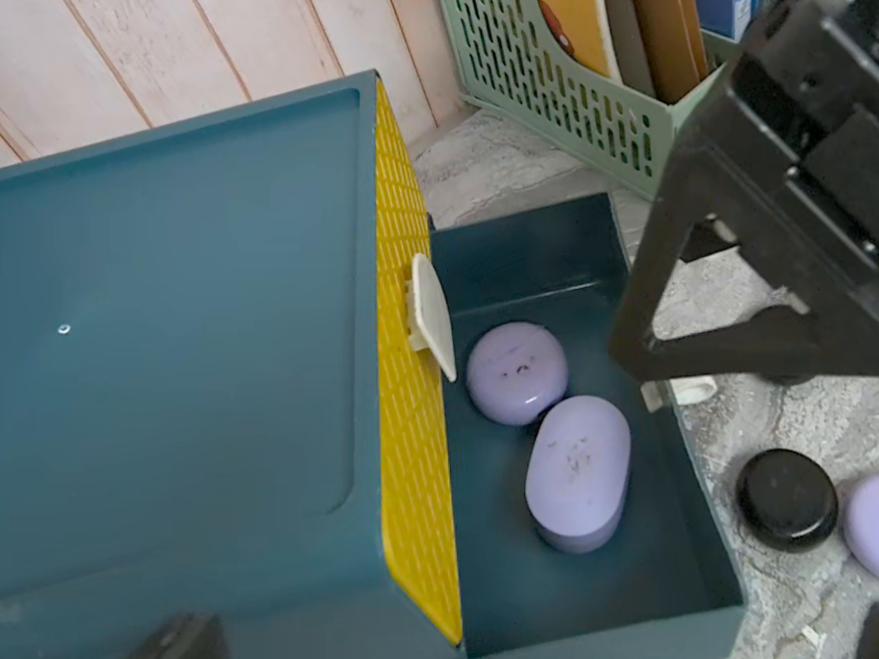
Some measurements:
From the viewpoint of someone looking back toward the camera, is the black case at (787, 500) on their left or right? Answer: left
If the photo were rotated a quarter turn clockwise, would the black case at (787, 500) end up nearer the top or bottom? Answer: bottom
